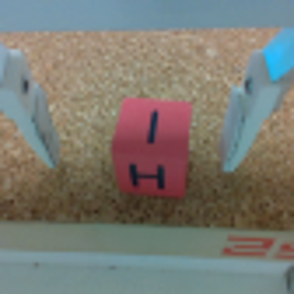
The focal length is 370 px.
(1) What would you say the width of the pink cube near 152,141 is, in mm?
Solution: Around 31mm
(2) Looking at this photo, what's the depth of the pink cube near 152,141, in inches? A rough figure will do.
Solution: Around 6in
